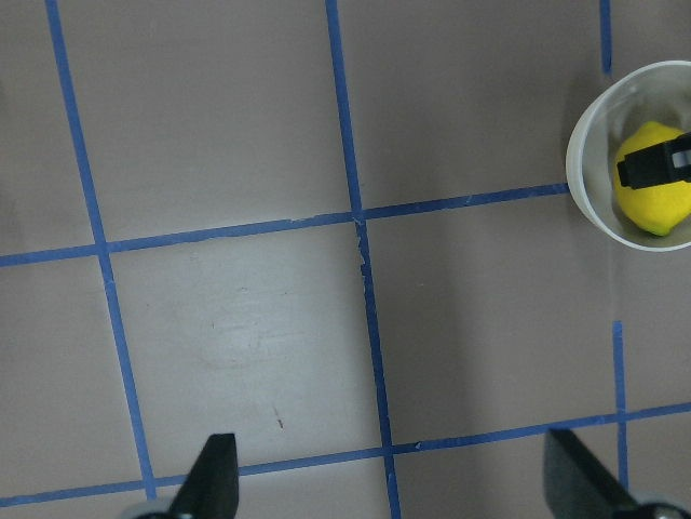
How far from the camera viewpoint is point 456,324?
48.6 cm

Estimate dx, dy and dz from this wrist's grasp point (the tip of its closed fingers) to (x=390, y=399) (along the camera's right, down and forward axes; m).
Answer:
(0.029, 0.079, 0.335)

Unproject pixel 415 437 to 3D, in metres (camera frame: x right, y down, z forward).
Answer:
(0.067, 0.176, 0.503)

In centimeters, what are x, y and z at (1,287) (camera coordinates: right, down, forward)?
(-32.2, 2.4, 46.3)

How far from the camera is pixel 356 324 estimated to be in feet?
1.582

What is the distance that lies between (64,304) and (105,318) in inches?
1.55

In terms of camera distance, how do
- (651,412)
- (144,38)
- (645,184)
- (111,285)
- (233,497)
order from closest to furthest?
(233,497) → (645,184) → (144,38) → (111,285) → (651,412)

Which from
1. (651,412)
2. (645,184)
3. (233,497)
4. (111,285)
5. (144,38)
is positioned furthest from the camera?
(651,412)

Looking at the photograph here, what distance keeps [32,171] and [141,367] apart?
0.668 feet

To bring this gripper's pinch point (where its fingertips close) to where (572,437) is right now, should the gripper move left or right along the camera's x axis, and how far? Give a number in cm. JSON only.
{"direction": "right", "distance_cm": 4.8}

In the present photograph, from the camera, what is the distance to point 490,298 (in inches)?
19.03

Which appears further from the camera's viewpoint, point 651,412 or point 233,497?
point 651,412

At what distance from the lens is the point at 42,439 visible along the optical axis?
19.19 inches

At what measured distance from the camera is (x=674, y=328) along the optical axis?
49.6cm

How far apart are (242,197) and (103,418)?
0.841ft

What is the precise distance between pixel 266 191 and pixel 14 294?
0.254 meters

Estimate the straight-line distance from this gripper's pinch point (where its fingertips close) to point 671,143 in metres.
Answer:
0.278

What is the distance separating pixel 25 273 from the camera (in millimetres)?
462

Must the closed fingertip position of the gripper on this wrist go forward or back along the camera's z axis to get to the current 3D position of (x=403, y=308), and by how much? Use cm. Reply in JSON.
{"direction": "forward", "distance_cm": 32.1}

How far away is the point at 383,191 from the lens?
46.3cm

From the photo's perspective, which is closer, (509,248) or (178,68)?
(178,68)

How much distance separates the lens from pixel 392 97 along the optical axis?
450 millimetres

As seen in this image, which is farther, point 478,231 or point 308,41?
point 478,231

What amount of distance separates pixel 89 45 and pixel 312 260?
0.269 m

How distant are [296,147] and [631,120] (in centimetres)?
30.9

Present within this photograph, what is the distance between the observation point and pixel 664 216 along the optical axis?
0.426 metres

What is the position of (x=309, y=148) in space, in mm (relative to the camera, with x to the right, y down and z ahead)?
(-35, -102, 455)
